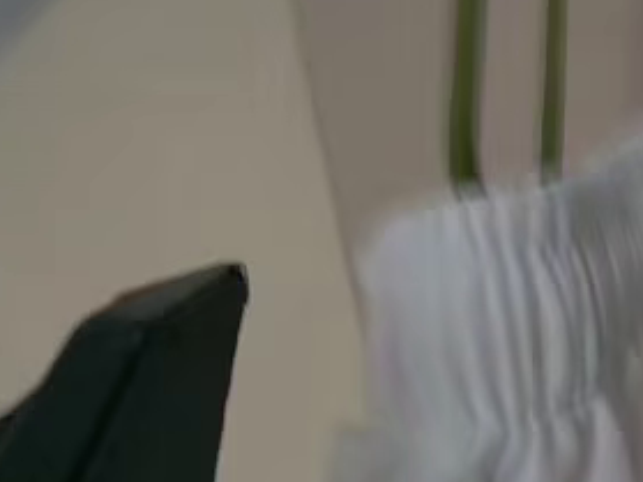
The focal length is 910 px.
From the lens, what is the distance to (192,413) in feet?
0.280

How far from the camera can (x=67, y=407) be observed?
0.233 ft

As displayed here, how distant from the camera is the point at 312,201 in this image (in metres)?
0.470

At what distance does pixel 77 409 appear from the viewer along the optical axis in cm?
7.1

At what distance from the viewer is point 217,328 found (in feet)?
0.310

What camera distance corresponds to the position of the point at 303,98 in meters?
0.520
